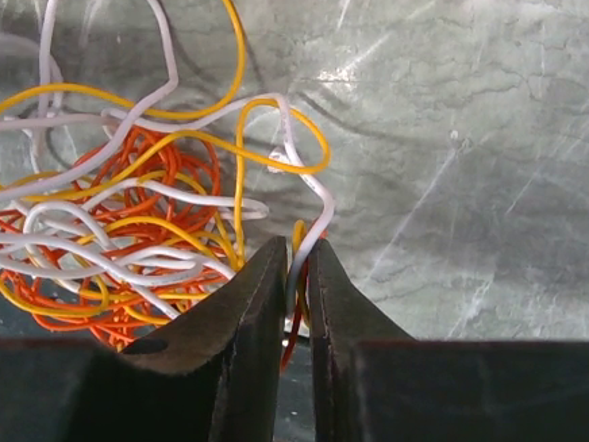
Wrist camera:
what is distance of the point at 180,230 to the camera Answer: Approximately 0.180 meters
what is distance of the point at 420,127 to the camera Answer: Approximately 0.159 meters
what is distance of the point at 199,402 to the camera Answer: Approximately 0.068 meters
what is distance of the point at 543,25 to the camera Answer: Approximately 0.135 meters
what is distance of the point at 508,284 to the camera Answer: Approximately 0.173 meters
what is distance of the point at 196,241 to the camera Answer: Approximately 0.181 meters
